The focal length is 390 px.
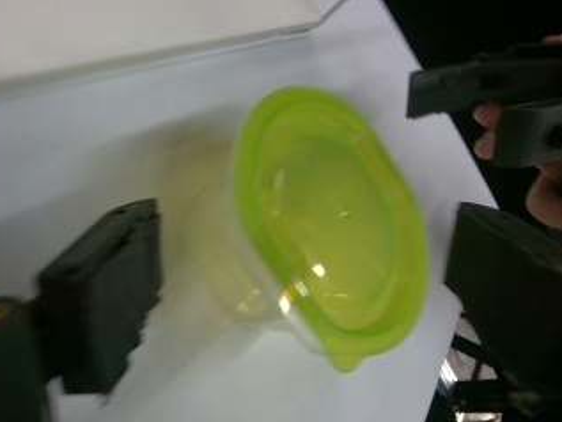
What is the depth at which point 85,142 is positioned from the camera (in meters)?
0.15

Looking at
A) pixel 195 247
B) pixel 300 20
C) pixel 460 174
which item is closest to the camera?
pixel 195 247

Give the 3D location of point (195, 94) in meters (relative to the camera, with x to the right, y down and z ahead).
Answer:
(-0.045, -0.061, 0.200)

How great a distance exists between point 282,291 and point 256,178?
3.6 cm

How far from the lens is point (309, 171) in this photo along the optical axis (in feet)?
0.47

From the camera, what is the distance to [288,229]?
12.8 centimetres

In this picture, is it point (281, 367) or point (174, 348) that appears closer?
point (174, 348)

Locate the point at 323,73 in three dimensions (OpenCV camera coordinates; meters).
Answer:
(0.032, -0.106, 0.297)

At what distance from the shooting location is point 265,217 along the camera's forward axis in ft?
0.39

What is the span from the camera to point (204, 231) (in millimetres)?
176

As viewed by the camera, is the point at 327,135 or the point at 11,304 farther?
the point at 327,135

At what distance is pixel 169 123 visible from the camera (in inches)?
7.18

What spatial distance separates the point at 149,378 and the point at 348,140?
12.3cm

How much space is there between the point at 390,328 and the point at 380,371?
100 mm

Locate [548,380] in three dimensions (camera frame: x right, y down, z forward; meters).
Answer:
(0.049, 0.031, 0.072)

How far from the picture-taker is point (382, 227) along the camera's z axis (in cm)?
16.3

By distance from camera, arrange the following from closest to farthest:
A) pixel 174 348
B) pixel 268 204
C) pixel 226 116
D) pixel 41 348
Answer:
pixel 41 348, pixel 268 204, pixel 174 348, pixel 226 116

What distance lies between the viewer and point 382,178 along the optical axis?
0.17 metres

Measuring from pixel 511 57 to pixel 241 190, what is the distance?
196mm

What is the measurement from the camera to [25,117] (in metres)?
0.14

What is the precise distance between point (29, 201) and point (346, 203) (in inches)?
4.55

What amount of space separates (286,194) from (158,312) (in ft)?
0.23

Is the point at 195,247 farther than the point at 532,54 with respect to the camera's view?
No
